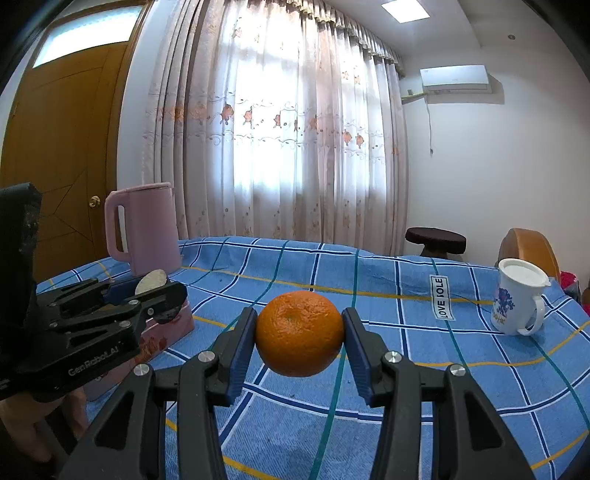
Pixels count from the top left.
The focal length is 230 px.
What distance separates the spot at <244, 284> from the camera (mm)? Roughly 421 mm.
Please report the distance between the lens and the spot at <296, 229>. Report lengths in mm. The spot at <296, 229> sits about 1518 mm away.
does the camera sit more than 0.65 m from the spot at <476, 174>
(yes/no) yes
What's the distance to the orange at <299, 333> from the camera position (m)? 0.095 m.
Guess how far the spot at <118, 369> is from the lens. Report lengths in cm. Roughly 15.8 cm.
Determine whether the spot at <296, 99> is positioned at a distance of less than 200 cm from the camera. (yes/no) yes
